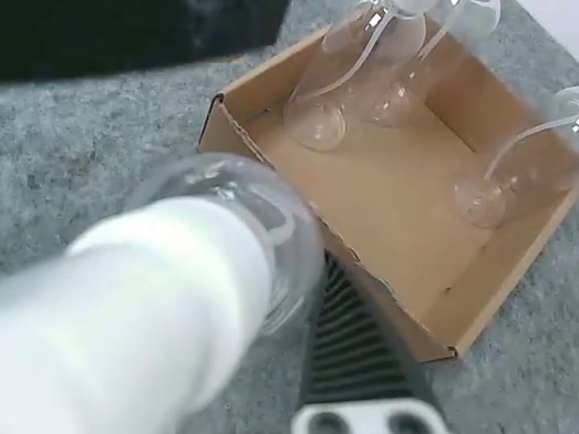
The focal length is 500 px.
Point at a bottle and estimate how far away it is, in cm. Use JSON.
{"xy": [528, 168], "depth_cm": 28.4}
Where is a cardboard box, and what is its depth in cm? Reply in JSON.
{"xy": [440, 274], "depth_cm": 29.1}
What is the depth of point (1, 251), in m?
0.236
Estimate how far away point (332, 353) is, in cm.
9.3
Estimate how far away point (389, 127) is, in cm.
33.4
